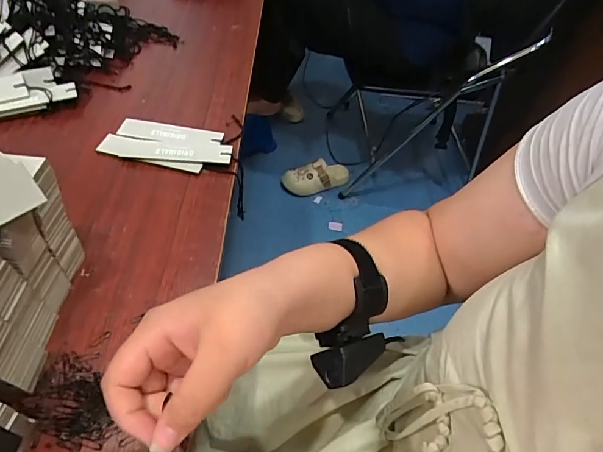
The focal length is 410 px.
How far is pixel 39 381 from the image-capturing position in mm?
322

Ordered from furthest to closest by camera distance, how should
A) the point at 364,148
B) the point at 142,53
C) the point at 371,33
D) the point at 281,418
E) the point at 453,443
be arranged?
the point at 364,148, the point at 371,33, the point at 142,53, the point at 281,418, the point at 453,443

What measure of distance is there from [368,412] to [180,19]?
0.77 metres

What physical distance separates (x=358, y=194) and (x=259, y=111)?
0.45m

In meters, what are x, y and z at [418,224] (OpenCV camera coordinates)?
(0.110, -0.001, 0.386)

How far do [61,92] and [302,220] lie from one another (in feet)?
3.08

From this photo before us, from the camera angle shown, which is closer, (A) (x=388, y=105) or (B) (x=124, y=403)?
(B) (x=124, y=403)

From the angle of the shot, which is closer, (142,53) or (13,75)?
(13,75)

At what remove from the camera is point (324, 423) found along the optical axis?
0.45 m

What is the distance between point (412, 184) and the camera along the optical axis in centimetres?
159.2

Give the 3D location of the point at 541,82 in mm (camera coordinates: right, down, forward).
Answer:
(667, -399, 1145)

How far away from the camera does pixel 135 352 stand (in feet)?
0.74

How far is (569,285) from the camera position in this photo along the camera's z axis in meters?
0.21

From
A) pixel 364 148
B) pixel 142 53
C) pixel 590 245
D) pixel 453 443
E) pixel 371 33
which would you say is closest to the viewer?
pixel 590 245

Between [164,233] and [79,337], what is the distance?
0.410ft

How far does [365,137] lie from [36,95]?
1.33 meters

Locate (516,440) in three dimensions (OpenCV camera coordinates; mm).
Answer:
(106, 106, 204)

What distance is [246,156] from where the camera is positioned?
1532 mm

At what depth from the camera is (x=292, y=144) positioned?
5.416 feet

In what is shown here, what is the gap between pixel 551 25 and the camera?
106.3 centimetres

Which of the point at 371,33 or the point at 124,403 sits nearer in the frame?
the point at 124,403

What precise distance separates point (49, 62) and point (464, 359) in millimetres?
609

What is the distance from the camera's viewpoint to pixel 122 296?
14.72 inches
